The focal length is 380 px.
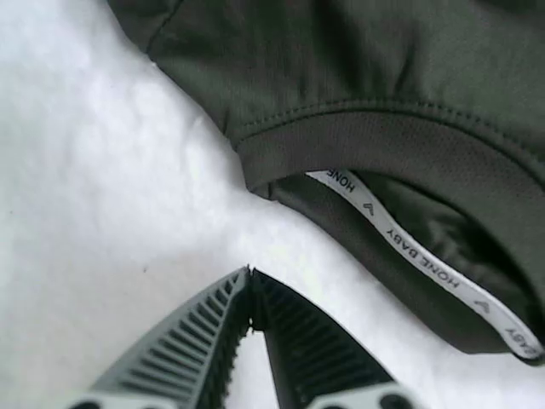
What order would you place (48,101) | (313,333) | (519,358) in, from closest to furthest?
1. (313,333)
2. (519,358)
3. (48,101)

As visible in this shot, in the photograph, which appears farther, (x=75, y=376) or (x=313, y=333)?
(x=75, y=376)

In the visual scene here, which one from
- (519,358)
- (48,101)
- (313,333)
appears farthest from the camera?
(48,101)

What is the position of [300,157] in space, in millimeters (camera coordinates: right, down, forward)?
(9, -16, 130)

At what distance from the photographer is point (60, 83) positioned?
0.504 ft

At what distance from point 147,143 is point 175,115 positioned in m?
0.015

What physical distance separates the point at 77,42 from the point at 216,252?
0.104 metres

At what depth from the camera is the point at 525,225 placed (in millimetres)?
111

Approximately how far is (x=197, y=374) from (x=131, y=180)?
85 millimetres

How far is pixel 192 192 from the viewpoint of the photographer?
5.67 inches

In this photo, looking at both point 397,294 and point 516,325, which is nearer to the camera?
point 516,325

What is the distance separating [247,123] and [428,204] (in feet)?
0.214

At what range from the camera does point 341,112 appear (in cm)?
12.6

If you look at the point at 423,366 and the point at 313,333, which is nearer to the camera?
the point at 313,333

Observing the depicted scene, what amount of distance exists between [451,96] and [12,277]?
0.160 metres

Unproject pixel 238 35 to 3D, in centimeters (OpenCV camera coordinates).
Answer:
(-1.2, -6.0, 13.6)

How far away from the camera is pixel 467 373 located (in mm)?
131

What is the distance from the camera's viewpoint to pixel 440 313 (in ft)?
0.422

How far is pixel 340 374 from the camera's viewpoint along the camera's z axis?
85 mm

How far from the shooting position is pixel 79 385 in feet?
0.431

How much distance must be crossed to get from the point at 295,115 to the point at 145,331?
91 mm

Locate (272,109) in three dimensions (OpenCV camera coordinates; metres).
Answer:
(0.000, -0.033, 0.133)

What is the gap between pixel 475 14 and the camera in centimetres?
11.8
